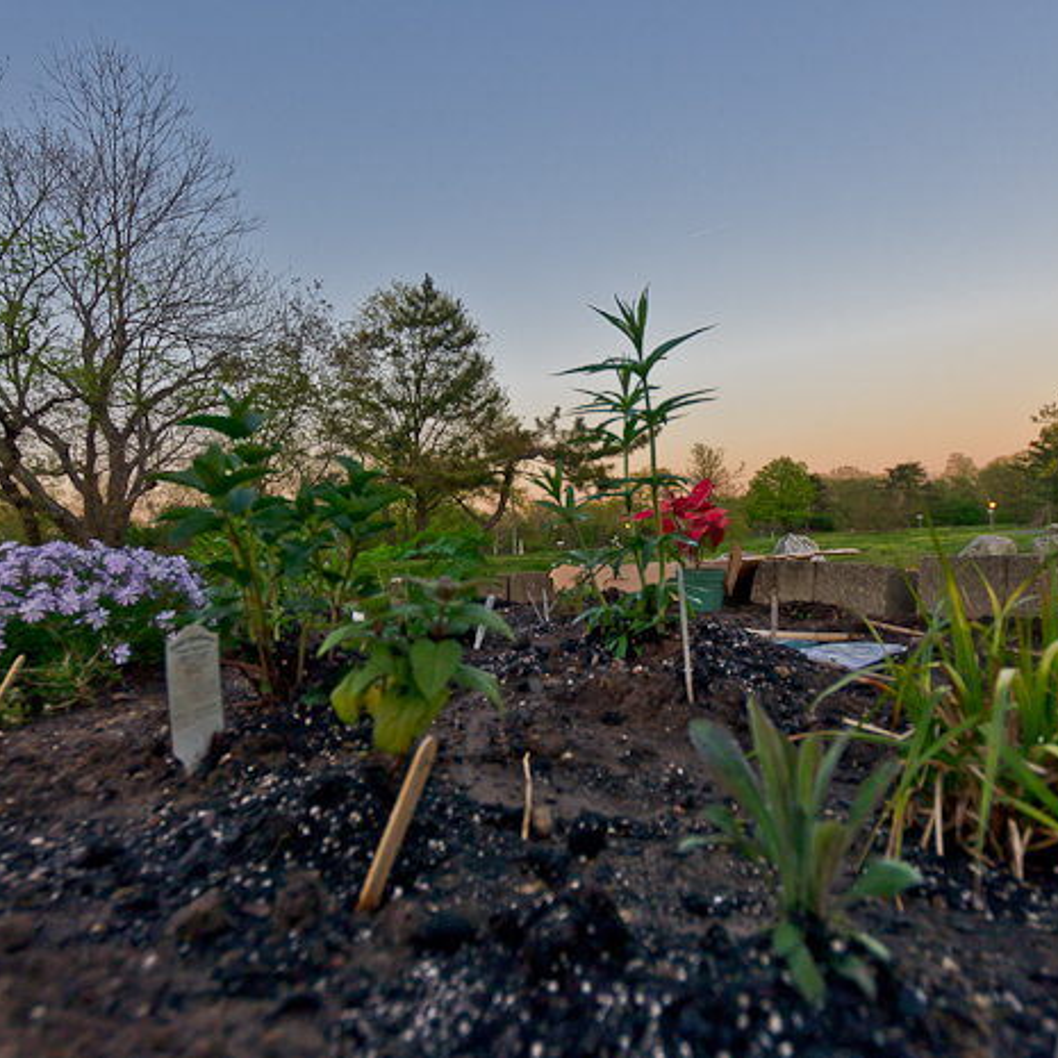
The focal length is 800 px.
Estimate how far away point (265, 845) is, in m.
0.513
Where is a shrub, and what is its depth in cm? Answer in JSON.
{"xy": [32, 620], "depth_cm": 87.0}
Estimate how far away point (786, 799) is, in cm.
40.5
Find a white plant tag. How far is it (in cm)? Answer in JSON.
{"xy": [194, 695], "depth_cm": 64.3}
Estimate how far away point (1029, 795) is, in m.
0.502
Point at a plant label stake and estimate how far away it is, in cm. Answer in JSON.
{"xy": [399, 824], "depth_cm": 47.1}
